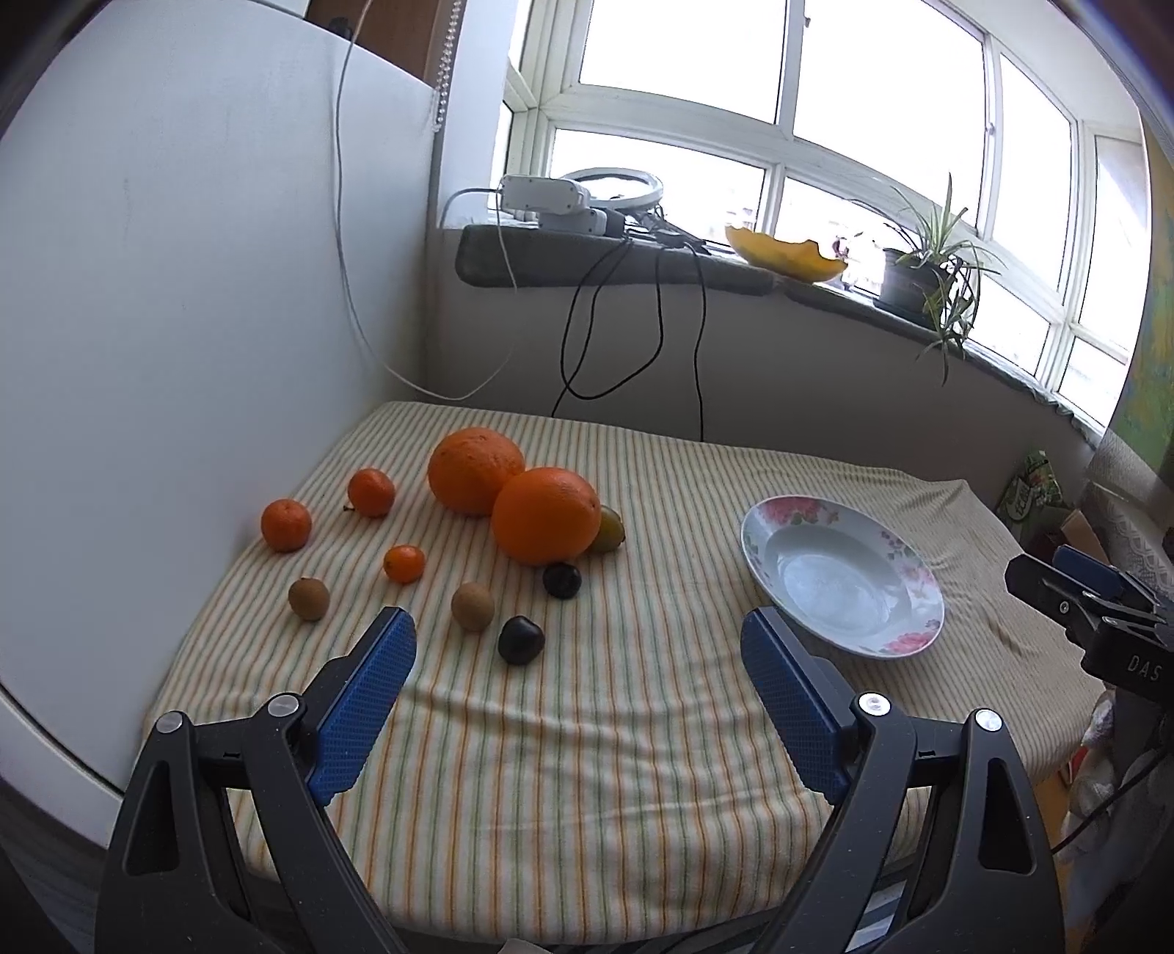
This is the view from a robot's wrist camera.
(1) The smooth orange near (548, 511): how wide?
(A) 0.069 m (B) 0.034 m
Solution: A
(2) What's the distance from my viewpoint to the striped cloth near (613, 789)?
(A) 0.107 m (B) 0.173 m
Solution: B
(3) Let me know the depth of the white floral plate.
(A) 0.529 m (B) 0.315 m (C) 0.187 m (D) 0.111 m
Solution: B
